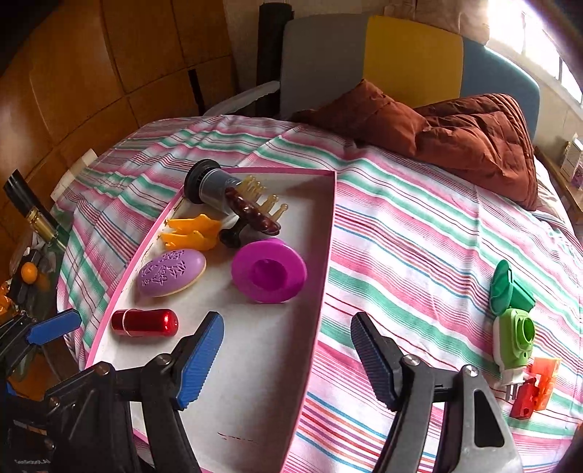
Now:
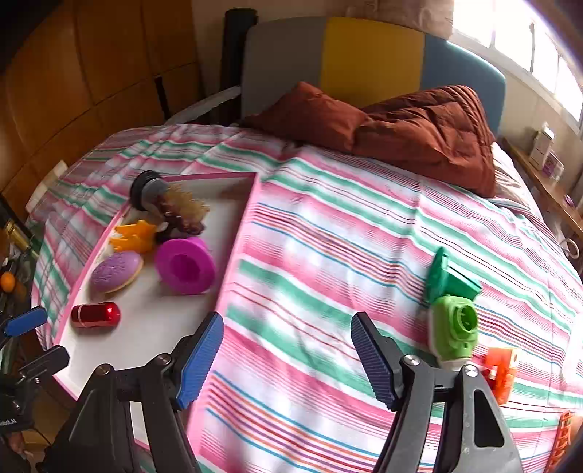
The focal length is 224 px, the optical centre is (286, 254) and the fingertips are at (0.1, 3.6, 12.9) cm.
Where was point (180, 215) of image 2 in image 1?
[260, 213]
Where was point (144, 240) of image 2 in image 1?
[206, 237]
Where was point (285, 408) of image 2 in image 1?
[379, 423]
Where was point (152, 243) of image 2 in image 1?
[216, 241]
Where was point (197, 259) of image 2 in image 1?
[286, 264]
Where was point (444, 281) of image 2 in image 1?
[511, 294]
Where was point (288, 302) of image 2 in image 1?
[379, 313]
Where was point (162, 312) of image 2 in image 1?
[236, 323]
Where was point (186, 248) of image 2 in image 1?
[275, 251]
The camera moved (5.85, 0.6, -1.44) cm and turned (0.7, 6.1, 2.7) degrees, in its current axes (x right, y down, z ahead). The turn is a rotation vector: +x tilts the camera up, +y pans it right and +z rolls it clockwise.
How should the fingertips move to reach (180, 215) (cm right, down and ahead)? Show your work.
Match in image 1: (260, 213)
Lens distortion: too large to triangulate
Estimated depth ≈ 19.3 cm
Right of the camera ≈ -10.0 cm
Down from the camera ≈ -3.6 cm
Offset = (right, down, depth) − fingertips = (-10.0, -3.6, 19.3) − (0.1, 3.6, 12.9) = (-10.1, -7.2, 6.4) cm
Between the fingers? no
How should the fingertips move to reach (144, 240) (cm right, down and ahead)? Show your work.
Match in image 1: (206, 237)
Lens distortion: too large to triangulate
Estimated depth ≈ 20.9 cm
Right of the camera ≈ -15.5 cm
Down from the camera ≈ -1.5 cm
Offset = (right, down, depth) − fingertips = (-15.5, -1.5, 20.9) − (0.1, 3.6, 12.9) = (-15.6, -5.1, 8.0) cm
Between the fingers? no
